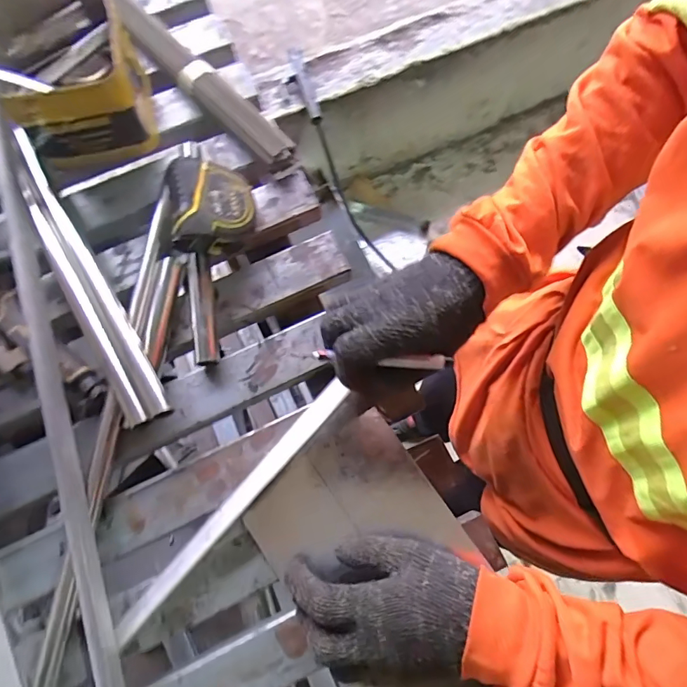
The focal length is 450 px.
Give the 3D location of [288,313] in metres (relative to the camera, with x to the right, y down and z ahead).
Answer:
(-0.057, -0.029, 0.468)

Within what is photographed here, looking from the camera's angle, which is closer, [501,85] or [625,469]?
[625,469]

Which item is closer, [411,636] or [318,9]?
[411,636]

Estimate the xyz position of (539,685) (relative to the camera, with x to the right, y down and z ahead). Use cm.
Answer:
(12.3, 21.5, 26.9)

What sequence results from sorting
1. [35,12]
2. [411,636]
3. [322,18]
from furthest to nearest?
[322,18]
[35,12]
[411,636]

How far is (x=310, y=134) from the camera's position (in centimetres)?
123.5

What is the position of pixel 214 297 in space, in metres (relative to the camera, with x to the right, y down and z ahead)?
(-0.126, -0.044, 0.446)

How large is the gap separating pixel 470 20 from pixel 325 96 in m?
0.44

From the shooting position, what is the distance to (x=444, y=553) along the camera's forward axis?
33.2 centimetres

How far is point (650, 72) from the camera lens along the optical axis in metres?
0.31

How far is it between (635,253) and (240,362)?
1.046 feet

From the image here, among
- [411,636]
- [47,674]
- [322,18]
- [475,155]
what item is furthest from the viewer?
[475,155]

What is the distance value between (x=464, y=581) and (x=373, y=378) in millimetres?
161

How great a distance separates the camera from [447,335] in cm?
34.9

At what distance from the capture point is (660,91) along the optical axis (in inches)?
12.46

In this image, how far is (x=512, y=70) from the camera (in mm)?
1358

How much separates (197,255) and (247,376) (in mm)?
125

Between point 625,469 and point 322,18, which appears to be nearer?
point 625,469

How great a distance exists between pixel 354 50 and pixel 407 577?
1.25 metres

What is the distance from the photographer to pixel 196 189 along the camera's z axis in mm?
405

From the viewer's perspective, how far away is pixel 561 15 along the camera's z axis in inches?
50.49

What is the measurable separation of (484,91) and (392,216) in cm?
43.8

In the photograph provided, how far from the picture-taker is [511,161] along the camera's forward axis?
1574 millimetres
